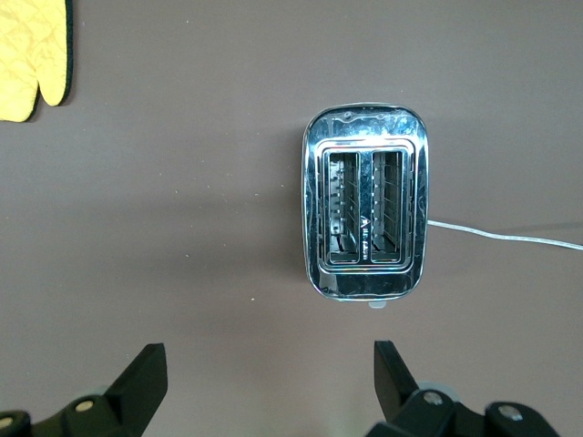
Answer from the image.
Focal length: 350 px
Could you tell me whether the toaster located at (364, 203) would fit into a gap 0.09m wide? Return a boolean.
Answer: false
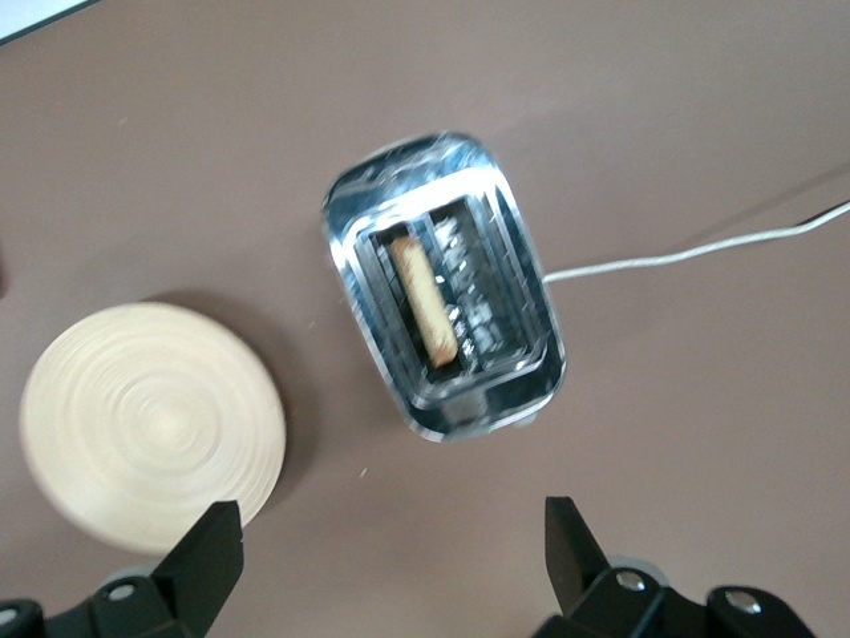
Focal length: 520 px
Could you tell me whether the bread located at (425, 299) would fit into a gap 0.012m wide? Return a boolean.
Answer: false
